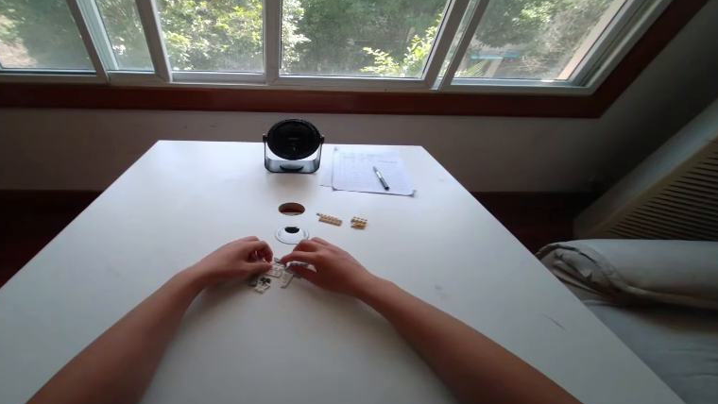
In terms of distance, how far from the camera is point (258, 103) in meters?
1.577

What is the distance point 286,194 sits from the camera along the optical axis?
0.711 metres

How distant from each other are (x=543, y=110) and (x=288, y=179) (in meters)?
1.660

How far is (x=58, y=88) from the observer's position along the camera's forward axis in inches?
42.79

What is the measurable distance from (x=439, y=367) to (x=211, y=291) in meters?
0.329

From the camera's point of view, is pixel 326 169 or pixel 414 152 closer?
pixel 326 169

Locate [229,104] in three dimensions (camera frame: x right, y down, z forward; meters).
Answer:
(-0.727, -0.735, 1.530)

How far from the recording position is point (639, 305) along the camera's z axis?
1147mm

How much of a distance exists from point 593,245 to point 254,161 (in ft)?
3.669

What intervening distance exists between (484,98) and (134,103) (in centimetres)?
178.8

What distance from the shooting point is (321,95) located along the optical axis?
5.148 feet

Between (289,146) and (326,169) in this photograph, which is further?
(326,169)

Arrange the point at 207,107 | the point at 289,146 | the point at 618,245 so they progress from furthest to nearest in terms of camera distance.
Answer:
the point at 207,107
the point at 618,245
the point at 289,146

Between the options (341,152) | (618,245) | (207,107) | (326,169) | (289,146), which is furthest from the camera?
(207,107)

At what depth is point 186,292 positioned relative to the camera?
0.355m

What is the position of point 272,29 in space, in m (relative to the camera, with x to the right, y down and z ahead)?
(-0.328, -0.872, 1.055)

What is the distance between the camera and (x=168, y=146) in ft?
2.888

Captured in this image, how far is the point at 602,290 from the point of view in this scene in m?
1.148

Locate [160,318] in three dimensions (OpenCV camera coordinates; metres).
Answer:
(-0.238, 0.189, 0.313)

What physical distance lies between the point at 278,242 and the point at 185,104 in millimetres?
1386

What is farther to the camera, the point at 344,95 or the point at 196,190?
the point at 344,95

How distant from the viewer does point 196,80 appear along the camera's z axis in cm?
116.9

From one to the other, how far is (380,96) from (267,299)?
4.981 ft
